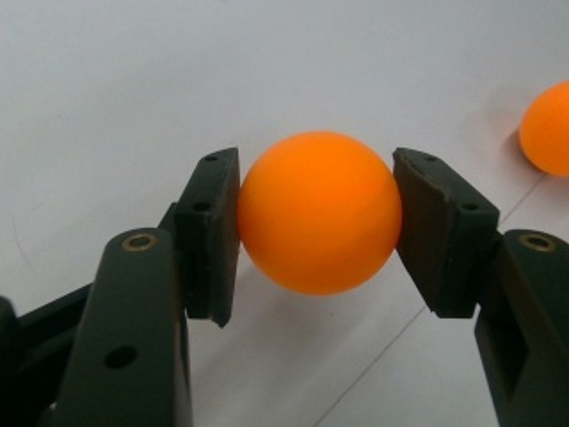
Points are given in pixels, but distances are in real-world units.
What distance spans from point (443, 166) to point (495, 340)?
0.044 meters

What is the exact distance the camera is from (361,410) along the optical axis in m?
0.125

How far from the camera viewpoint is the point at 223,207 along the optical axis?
0.086 metres

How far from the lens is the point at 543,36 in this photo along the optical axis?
20.8cm

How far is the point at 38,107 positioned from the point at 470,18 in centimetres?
21.3

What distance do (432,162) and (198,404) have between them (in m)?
0.100

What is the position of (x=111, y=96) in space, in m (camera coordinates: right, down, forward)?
(-0.070, -0.047, 0.157)

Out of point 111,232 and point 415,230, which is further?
point 111,232

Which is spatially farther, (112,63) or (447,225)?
(112,63)

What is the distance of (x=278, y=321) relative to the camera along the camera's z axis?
0.132 meters

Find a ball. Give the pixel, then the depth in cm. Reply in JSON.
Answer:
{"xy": [319, 212], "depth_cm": 8.5}

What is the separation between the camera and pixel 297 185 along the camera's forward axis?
0.286 feet

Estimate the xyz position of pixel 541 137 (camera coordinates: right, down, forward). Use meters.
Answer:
(0.105, -0.031, 0.154)

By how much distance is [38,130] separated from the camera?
0.148 meters

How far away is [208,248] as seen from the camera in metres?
0.081

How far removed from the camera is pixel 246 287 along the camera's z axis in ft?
0.444

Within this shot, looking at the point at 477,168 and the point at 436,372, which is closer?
the point at 436,372

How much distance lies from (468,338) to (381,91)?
0.111 meters
